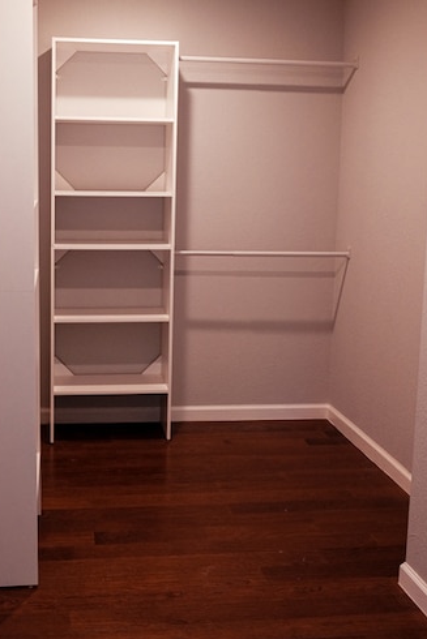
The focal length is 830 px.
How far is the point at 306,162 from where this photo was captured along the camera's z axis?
469 cm

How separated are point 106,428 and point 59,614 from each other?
6.51 ft

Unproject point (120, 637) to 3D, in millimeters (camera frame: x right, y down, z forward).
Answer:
(-288, 984, 2597)

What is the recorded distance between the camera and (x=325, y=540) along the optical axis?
3325 mm

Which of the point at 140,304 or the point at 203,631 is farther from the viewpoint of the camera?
the point at 140,304

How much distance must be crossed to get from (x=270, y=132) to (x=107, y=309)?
4.42 feet

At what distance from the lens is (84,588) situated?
114 inches

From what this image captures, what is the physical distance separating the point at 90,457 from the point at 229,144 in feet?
6.10

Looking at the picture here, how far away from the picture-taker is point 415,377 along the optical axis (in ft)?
12.3

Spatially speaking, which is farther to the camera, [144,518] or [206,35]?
[206,35]

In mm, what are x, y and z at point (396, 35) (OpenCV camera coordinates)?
(863, -1344, 3904)

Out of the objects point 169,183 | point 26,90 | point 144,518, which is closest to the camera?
point 26,90

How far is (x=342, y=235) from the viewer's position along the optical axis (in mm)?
4678

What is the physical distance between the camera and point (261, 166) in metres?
4.65

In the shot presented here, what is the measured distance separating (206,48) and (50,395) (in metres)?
2.09

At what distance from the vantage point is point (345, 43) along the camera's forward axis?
181 inches

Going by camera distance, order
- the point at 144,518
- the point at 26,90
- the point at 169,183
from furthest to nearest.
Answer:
the point at 169,183 > the point at 144,518 > the point at 26,90

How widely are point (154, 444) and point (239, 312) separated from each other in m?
0.91

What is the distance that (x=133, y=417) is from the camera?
4.77 metres

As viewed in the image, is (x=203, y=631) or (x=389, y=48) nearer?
(x=203, y=631)

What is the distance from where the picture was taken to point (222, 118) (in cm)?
457

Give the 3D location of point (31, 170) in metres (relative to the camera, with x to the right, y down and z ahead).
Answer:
(-0.59, -0.49, 2.68)

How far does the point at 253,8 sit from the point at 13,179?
240 centimetres
